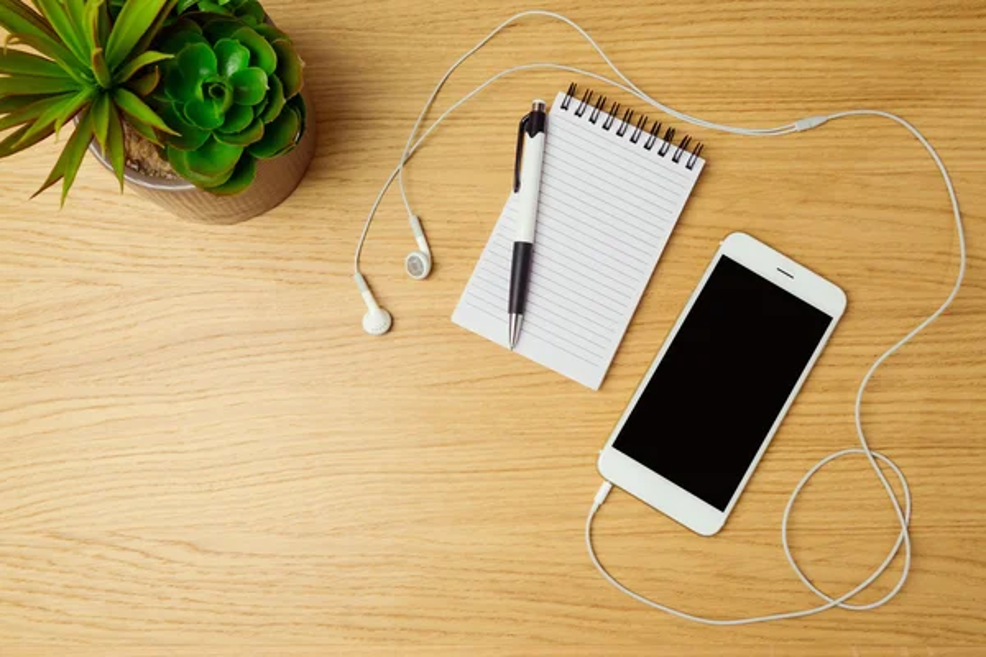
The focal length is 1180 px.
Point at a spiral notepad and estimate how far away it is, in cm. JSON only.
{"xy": [587, 237], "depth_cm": 62.1}
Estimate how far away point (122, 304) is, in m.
0.627
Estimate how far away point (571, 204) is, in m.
0.622
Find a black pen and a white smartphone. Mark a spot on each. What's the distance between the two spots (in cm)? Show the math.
Black pen: at (526, 212), depth ~ 61.5 cm
White smartphone: at (720, 385), depth ~ 61.5 cm
Offset across the image ~ 13.5 cm
Depth offset = 61.5 - 61.5 = 0.0 cm
Straight-line distance = sqrt(offset across the image**2 + depth offset**2) = sqrt(13.5**2 + 0.0**2) = 13.5 cm
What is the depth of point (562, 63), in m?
0.630
